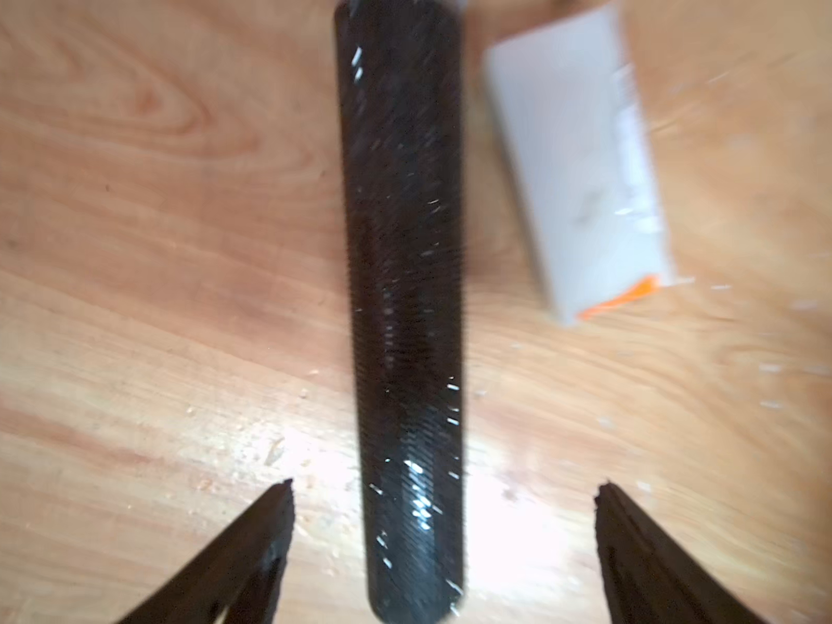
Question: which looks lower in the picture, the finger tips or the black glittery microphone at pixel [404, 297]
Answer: The finger tips.

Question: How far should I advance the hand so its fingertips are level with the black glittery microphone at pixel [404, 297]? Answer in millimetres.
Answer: Approximately 30 mm.

